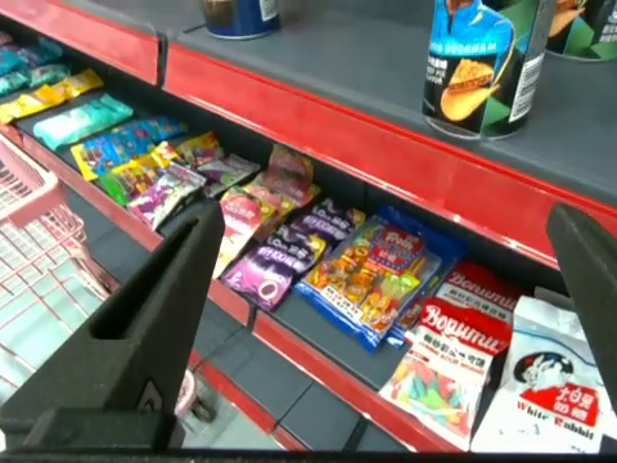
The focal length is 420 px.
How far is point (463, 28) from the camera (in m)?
0.21
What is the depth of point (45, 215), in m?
0.56
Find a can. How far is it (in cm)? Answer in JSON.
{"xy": [487, 40], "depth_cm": 20.7}
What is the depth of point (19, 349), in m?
1.20
